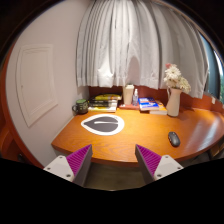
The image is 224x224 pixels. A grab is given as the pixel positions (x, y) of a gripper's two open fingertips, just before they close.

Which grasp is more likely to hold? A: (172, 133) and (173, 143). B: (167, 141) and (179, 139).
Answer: B

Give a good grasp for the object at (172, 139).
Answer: [[170, 144], [181, 143]]

